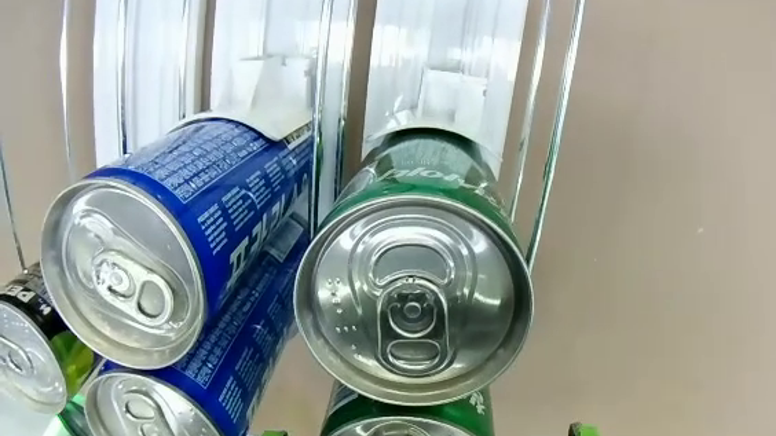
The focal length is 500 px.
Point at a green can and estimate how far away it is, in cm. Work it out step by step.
Pixel: (414, 289)
Edge pixels: (329, 214), (526, 332)
Apparent size = √((526 - 329)² + (332 - 214)²) = 230 px
Physical size ≈ 4.9 cm
Distance from the camera = focal length · physical size / apparent size = 500 · 4.9 / 230 = 10.7 cm
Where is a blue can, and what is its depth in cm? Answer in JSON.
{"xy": [172, 424], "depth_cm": 12.2}
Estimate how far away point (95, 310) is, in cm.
10.5
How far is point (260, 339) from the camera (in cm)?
16.1
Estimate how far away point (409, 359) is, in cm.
11.0
